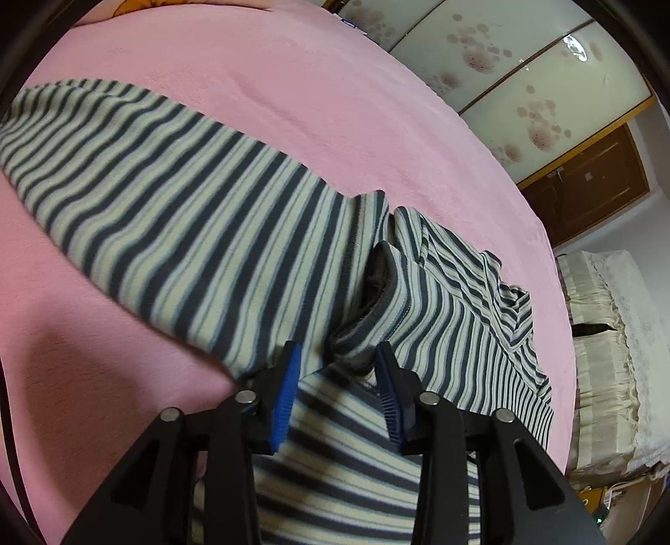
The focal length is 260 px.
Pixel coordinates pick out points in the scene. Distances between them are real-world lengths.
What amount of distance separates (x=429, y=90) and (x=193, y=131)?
3.735 ft

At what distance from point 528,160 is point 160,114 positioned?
7.067ft

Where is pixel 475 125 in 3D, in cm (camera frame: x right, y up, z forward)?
(103.4, 114.8, 140.3)

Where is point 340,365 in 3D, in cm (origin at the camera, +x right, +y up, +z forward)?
(0.3, -4.0, 12.0)

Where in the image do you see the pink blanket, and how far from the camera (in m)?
[318, 97], 0.232 m

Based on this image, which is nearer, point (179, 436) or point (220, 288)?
point (179, 436)

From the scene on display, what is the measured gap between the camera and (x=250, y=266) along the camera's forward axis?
115 millimetres

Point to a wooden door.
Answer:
(586, 176)

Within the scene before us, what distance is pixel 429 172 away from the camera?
11.64 inches

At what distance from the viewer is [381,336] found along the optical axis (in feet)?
0.41

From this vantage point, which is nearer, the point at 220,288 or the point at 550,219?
the point at 220,288

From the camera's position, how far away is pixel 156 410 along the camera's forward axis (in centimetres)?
7.5

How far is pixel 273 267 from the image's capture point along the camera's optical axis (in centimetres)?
12.1

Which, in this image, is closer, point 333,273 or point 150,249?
point 150,249

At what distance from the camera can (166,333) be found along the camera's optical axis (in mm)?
86

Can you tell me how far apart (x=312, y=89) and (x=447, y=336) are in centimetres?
28.7

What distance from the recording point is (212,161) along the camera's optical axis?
0.13m

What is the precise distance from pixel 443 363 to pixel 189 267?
15.9cm

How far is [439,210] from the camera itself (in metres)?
0.26
